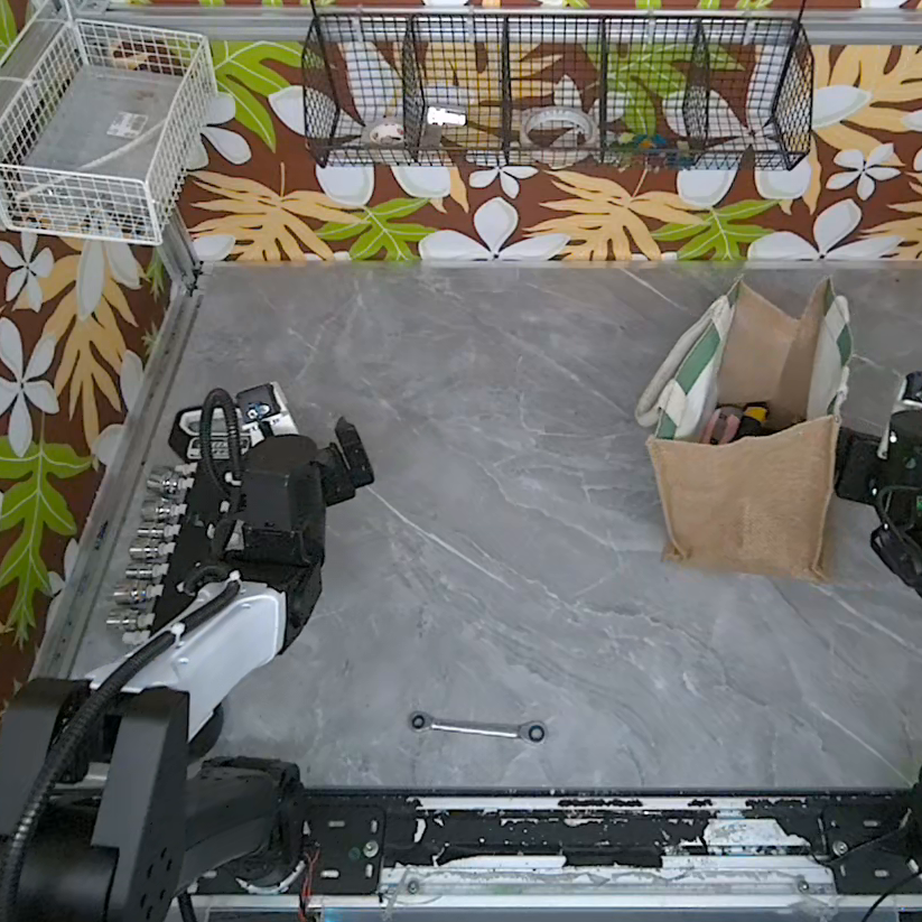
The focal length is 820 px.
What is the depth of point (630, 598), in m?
0.91
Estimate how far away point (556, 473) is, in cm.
100.5
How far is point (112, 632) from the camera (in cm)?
87.0
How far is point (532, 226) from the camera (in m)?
1.22
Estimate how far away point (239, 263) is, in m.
1.26
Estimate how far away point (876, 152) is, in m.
1.11
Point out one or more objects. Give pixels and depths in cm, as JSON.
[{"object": "green burlap christmas pouch", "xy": [765, 508], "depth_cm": 86.8}, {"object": "yellow black utility knife", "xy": [753, 419], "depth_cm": 101.9}, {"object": "pink art knife upright", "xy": [724, 427], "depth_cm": 99.7}, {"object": "socket set rail", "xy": [137, 597], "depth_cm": 89.1}, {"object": "white wire basket", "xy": [93, 129], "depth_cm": 86.6}, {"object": "black wire basket", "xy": [510, 74], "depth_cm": 98.1}]
